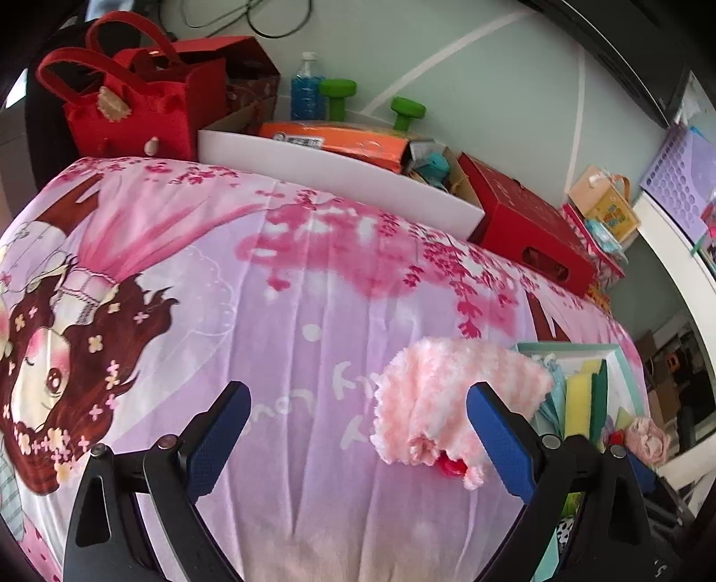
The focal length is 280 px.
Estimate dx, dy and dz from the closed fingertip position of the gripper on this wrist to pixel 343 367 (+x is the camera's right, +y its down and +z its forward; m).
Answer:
(-0.009, 0.004, 0.050)

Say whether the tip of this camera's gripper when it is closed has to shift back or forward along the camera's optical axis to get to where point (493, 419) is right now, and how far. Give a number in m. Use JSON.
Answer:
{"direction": "back", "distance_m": 0.046}

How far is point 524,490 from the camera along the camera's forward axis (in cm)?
5.5

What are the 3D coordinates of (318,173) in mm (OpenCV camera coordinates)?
(-47, -167, 309)

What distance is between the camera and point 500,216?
38.1 centimetres

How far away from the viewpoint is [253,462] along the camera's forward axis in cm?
12.6

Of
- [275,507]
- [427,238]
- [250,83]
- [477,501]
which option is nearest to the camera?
[275,507]

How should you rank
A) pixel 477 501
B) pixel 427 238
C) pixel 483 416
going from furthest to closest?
pixel 427 238 → pixel 477 501 → pixel 483 416

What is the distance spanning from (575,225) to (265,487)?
30.98 inches

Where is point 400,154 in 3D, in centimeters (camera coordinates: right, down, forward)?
(5.2, -18.1, 28.6)

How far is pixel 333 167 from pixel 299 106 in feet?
0.942

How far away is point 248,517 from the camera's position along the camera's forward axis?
105 mm

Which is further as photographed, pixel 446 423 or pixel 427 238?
pixel 427 238

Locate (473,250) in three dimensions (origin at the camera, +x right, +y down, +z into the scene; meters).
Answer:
(0.150, -0.074, 0.327)

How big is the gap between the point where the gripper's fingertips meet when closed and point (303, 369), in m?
0.052

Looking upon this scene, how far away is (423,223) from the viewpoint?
0.347m

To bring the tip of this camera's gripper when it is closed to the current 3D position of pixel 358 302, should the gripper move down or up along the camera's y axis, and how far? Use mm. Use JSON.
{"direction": "up", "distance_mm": 39}

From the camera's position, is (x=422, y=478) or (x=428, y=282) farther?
(x=428, y=282)

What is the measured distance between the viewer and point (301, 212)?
26.3cm

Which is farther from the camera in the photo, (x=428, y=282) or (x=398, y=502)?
(x=428, y=282)

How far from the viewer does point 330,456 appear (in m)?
0.142

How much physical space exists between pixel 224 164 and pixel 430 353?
1.112 feet

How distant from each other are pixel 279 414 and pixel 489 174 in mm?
550

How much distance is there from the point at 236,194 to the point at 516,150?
2.045ft

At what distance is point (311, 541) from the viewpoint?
0.107 metres

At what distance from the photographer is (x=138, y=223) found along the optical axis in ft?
0.625

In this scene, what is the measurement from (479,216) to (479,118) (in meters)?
0.343
